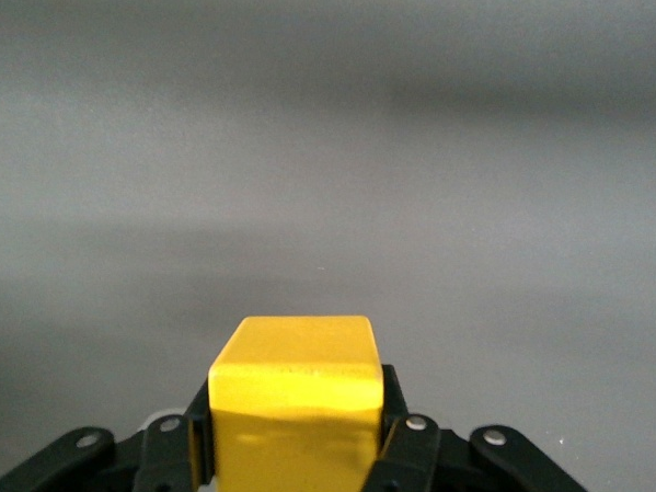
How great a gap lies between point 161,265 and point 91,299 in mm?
86

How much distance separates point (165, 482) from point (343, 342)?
0.07 meters

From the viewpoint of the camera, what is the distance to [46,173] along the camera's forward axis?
40.9cm

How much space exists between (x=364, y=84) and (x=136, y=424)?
0.42 m

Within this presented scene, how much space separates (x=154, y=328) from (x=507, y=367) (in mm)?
357

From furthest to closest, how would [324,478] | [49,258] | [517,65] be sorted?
[49,258], [517,65], [324,478]

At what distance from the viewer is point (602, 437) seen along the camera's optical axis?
0.43m

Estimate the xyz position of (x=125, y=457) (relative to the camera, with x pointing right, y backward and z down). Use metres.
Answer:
(-0.053, -0.109, 0.055)

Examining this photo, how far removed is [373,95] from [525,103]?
0.436 ft

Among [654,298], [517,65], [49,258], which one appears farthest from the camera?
[49,258]

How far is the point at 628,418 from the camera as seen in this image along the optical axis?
1.385 ft

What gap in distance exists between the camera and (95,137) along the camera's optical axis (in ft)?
1.31

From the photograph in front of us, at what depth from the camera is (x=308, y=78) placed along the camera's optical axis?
0.38 metres

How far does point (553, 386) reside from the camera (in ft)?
1.38

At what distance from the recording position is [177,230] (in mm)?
412

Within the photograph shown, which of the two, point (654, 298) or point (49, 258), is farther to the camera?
point (49, 258)

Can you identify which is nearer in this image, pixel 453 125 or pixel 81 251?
pixel 453 125

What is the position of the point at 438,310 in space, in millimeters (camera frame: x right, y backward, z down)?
(107, -412, 63)

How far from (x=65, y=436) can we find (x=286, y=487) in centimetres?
6.0

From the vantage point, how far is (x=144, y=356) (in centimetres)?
44.0

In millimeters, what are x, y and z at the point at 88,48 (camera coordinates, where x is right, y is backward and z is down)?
(-222, -385, -183)

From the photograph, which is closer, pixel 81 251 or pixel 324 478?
pixel 324 478

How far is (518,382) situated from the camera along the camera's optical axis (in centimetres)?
42.2
